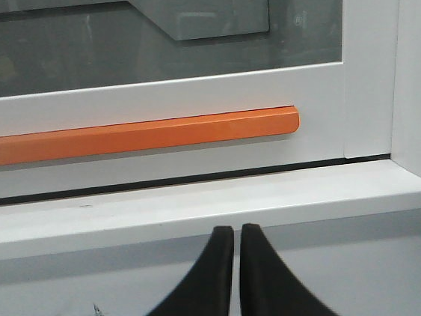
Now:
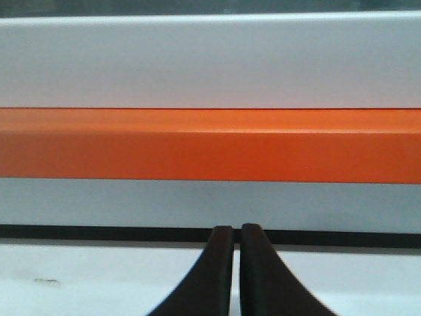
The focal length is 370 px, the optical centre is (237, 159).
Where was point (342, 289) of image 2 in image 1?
[211, 189]
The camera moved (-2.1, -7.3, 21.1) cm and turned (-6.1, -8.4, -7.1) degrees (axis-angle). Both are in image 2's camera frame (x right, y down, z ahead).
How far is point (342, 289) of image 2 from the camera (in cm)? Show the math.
Match in image 1: (211, 189)
Lens distortion: small
Without the rotation = (211, 189) rotated by (6.1, 8.4, 7.1) degrees = (264, 149)
Shift in y = 149 - 289 = -140 px
Pixels from centre = 149 - 159 = -10 px
Depth = (focal length × move down - pixels from centre × move ahead) / shift = (370 × (-7.3) - (-10) × 21.1) / (-140) = (-2701 - (-211)) / (-140) = -2490 / (-140) = 17.8 cm
